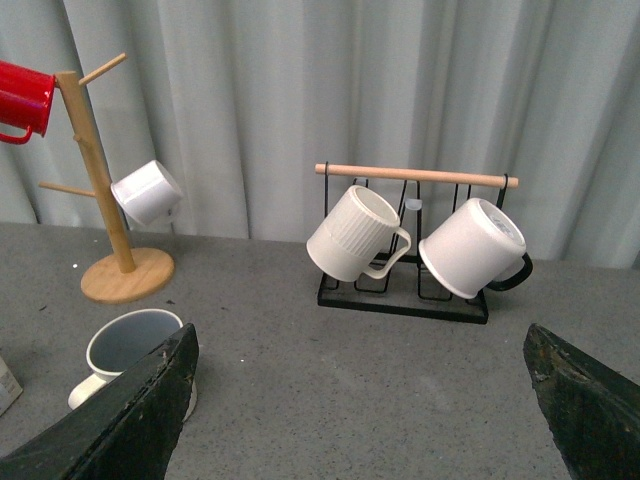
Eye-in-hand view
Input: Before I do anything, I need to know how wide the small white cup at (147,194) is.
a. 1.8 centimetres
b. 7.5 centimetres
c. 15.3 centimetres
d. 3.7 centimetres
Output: b
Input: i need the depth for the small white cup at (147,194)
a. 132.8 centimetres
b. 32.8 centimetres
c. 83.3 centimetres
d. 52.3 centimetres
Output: d
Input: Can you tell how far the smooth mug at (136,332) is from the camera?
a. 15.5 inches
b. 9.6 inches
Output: a
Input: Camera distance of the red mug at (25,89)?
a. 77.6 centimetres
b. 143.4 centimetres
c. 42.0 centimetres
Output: c
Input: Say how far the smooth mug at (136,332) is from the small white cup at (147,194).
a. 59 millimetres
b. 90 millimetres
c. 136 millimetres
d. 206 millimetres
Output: d
